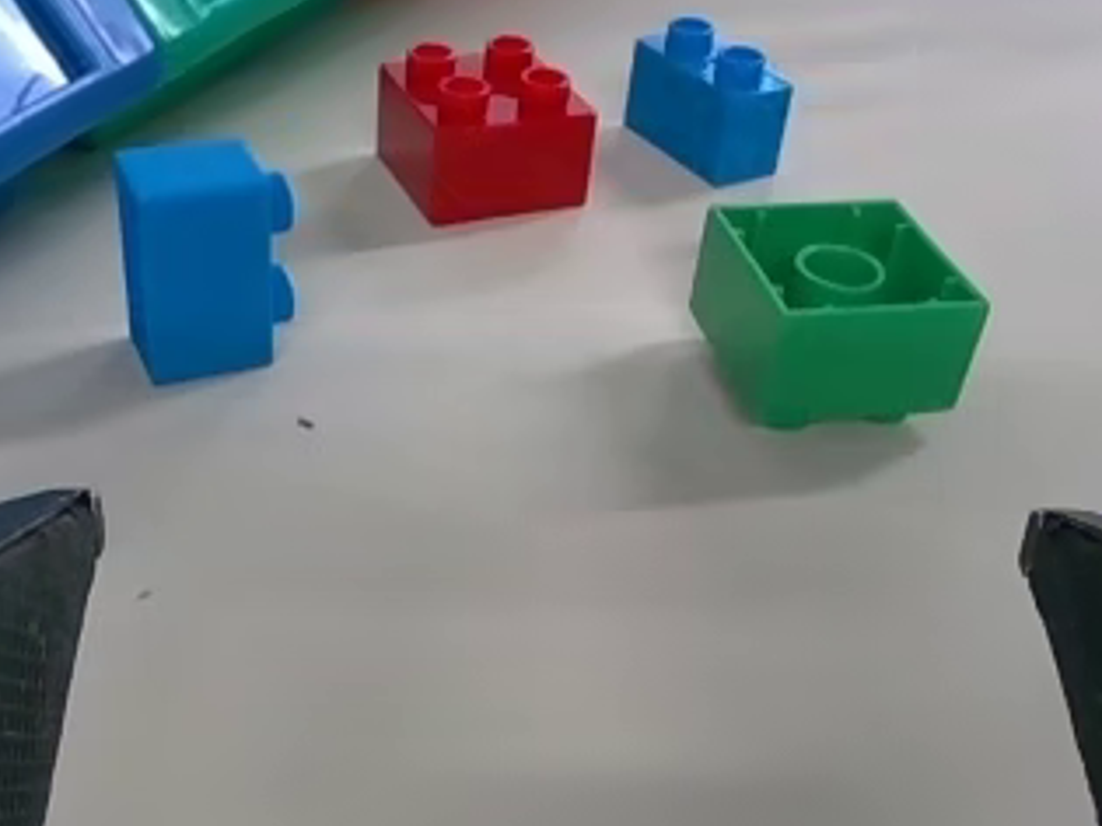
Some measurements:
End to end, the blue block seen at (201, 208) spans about 3.4 centimetres.
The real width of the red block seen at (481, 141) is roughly 2.8 centimetres.
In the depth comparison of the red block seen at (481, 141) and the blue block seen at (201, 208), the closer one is the blue block.
